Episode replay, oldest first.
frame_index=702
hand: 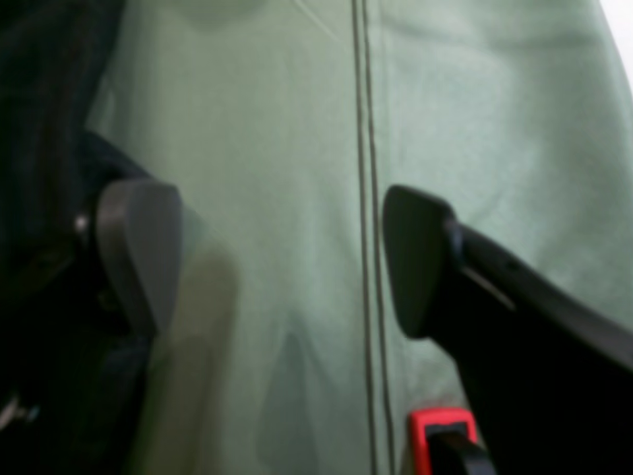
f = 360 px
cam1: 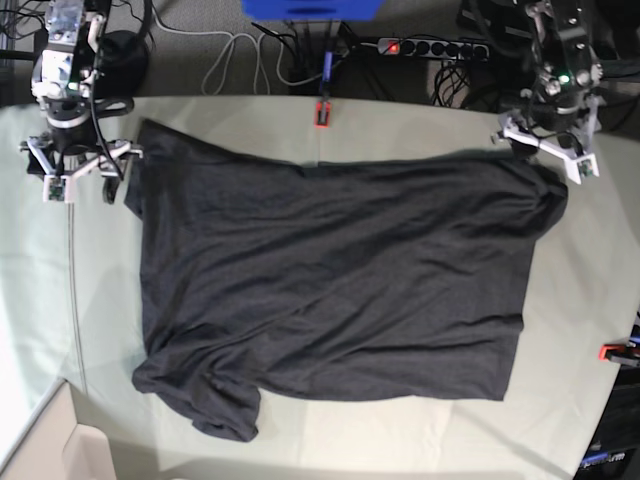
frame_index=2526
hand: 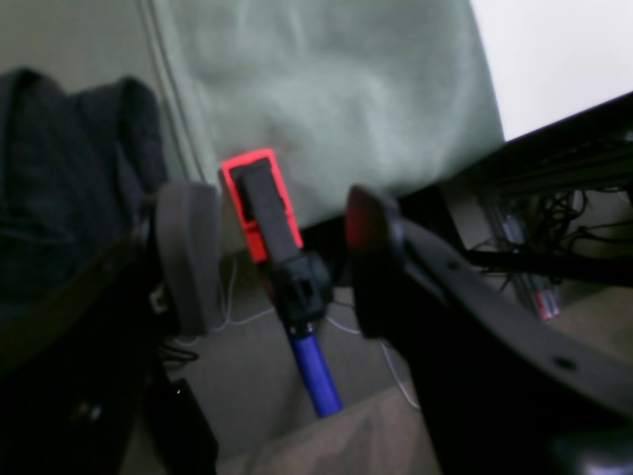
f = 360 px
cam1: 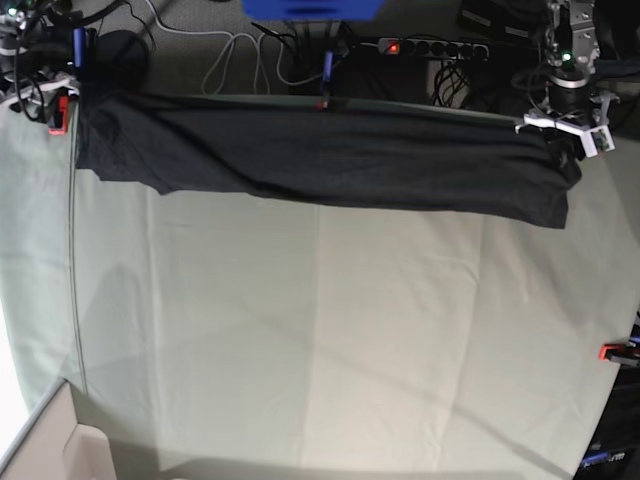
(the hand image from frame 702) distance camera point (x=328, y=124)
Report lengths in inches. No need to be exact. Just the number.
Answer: 8
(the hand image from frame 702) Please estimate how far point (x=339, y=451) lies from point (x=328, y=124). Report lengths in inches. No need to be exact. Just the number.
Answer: 6
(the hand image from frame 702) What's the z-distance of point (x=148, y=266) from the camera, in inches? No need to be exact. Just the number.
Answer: 3
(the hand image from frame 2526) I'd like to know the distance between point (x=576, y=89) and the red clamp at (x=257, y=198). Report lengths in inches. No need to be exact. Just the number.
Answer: 8
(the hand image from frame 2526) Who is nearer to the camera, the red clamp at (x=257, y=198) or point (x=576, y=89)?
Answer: red clamp at (x=257, y=198)
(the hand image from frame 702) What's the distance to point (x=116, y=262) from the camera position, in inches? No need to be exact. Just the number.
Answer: 3
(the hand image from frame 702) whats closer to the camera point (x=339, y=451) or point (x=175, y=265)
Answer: point (x=175, y=265)
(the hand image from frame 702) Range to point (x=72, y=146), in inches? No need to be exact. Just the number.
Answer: 6
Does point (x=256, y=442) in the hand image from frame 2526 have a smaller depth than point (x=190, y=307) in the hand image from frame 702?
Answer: no
